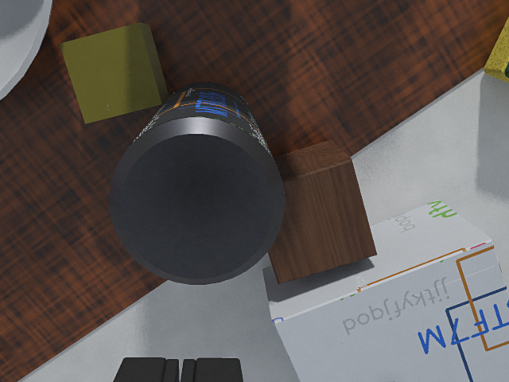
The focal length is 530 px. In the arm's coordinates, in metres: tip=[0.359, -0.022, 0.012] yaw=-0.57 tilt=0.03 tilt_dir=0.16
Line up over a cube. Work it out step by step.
Cube: at (320, 214)
Going straight down, the gripper lands at: (193, 268)
Offset right in the picture ≈ 0.055 m
Offset up in the picture ≈ -0.012 m, ignoring height (the point only appears above the landing spot because of the viewpoint)
Picture right, in the arm's axes = (cos(yaw), sin(yaw)) = (cos(-0.57), sin(-0.57)) = (0.842, -0.540)
Picture up, in the arm's axes = (-sin(yaw), cos(yaw)) = (0.540, 0.842)
Move = offset right · picture right + offset up · picture up = 0.055 · (0.842, -0.540) + (-0.012) · (0.540, 0.842) = (0.040, -0.040) m
Target = tip + move = (0.359, -0.022) + (0.040, -0.040) = (0.399, -0.062) m
Length of the move = √(0.040² + (-0.040)²) = 0.057 m
Lined up before moving (within 0.02 m)? 0.057 ≥ 0.02, so no
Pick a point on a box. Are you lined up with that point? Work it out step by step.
Box: at (405, 309)
Going straight down, the gripper lands at: (193, 268)
Offset right in the picture ≈ 0.094 m
Offset up in the picture ≈ -0.055 m
Picture right, in the arm's axes = (cos(yaw), sin(yaw)) = (cos(-0.57), sin(-0.57)) = (0.842, -0.540)
Picture up, in the arm's axes = (-sin(yaw), cos(yaw)) = (0.540, 0.842)
Move = offset right · picture right + offset up · picture up = 0.094 · (0.842, -0.540) + (-0.055) · (0.540, 0.842) = (0.049, -0.097) m
Target = tip + move = (0.359, -0.022) + (0.049, -0.097) = (0.408, -0.119) m
Length of the move = √(0.049² + (-0.097)²) = 0.109 m
Lined up (within 0.02 m)? 0.109 ≥ 0.02, so no
